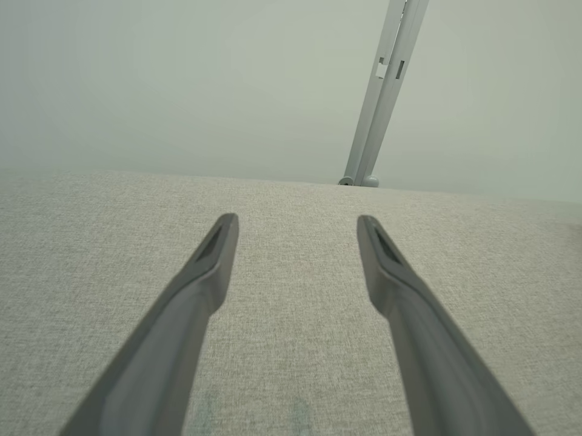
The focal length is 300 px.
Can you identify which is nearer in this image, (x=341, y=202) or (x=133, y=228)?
(x=133, y=228)

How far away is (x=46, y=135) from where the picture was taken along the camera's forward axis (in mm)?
571

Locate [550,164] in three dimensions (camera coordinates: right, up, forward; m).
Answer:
(0.684, 0.141, 0.762)

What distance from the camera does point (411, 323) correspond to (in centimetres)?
6.9

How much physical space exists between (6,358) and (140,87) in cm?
52.6

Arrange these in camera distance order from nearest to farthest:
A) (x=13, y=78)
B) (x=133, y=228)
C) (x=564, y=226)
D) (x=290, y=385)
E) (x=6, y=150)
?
(x=290, y=385), (x=133, y=228), (x=564, y=226), (x=13, y=78), (x=6, y=150)

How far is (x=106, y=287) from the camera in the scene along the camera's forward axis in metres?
0.200

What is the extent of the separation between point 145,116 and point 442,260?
58.0 centimetres

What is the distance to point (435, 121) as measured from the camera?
2.178 ft

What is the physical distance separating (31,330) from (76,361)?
0.039 m

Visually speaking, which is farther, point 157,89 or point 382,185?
point 382,185

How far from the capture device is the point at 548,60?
0.609 meters

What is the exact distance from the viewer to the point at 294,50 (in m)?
0.542

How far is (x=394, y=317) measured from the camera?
76mm

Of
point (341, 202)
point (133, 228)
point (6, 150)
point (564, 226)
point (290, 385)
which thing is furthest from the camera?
point (6, 150)

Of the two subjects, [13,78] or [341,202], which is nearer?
[341,202]

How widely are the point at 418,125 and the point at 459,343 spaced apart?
2.283ft

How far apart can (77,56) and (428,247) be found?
645 mm

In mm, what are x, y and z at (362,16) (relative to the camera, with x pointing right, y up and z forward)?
(131, 370, 523)

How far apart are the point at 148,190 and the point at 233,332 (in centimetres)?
20.3

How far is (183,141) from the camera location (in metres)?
0.614

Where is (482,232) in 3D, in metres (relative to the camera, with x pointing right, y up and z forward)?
(0.217, -0.017, 0.335)

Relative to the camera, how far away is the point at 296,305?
212mm
